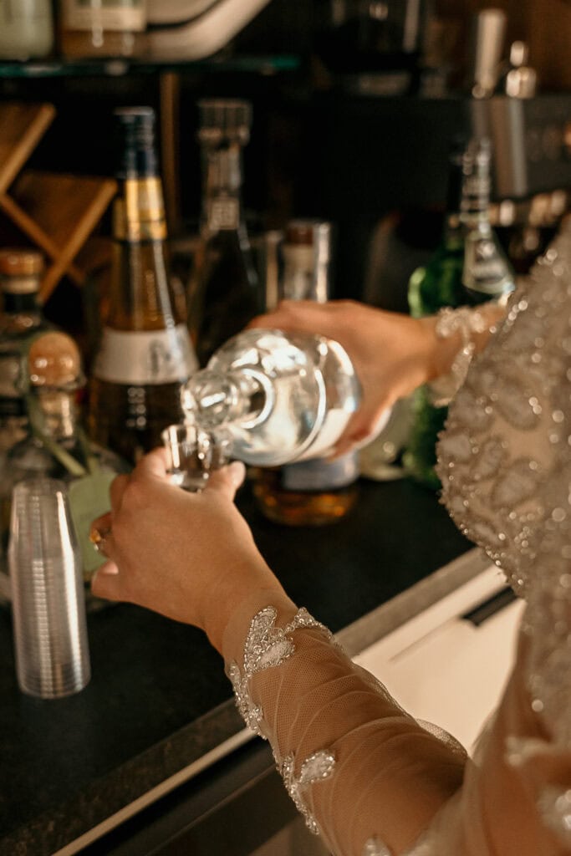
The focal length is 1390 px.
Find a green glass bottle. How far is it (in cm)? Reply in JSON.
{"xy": [455, 285], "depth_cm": 129.3}
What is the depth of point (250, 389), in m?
0.987
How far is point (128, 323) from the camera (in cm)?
113.4
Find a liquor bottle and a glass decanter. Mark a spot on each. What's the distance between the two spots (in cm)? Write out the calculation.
Liquor bottle: pixel (138, 308), depth: about 113.6 cm
Glass decanter: pixel (272, 398), depth: about 100.1 cm
Offset in the image plane: about 13.5 cm
Depth offset = 113.6 - 100.1 = 13.5 cm
Straight-line distance = sqrt(offset in the image plane^2 + depth offset^2) = sqrt(13.5^2 + 13.5^2) = 19.1 cm
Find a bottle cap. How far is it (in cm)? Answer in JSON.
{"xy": [135, 141], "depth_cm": 105.7}
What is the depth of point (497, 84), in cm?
150.3
